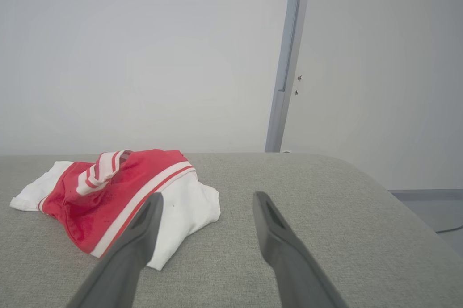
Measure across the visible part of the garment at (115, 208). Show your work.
True size ~ 16.0 cm
Endpoints: (75, 244), (179, 152)
Size in pixels = sqrt((179 - 75)**2 + (244 - 152)**2) = 139 px
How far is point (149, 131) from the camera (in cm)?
61.5
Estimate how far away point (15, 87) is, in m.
0.537
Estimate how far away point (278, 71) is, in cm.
57.2
